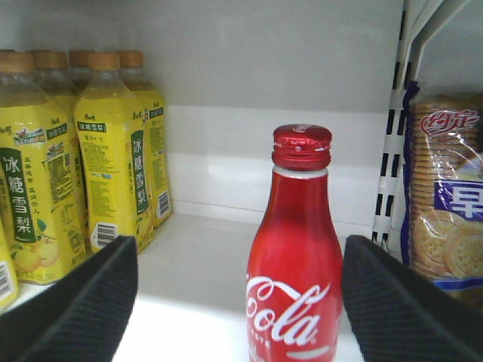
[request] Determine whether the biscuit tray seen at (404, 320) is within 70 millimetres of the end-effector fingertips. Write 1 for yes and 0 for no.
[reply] 1
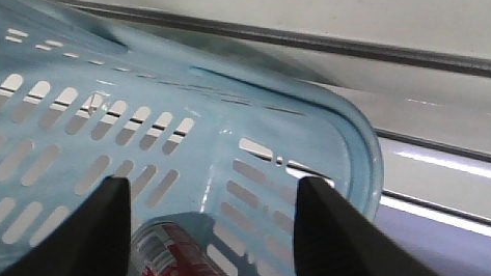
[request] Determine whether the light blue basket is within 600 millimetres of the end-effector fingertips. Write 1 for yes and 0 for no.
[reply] 1
